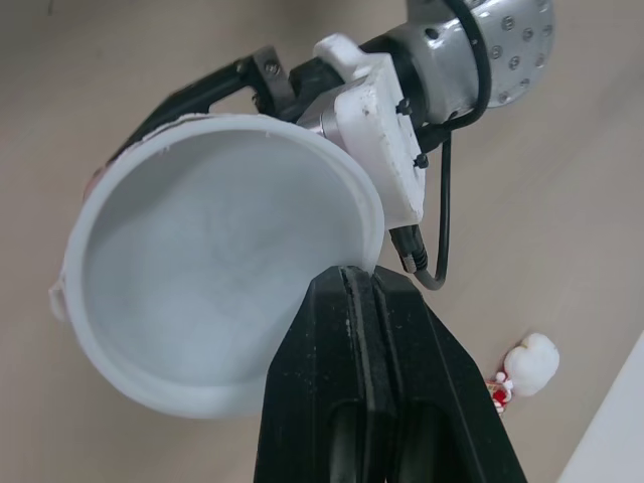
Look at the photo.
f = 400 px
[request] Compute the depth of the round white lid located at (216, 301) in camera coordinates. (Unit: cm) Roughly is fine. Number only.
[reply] 10
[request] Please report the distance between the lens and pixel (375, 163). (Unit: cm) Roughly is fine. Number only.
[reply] 11
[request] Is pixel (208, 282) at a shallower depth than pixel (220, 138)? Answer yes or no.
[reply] no
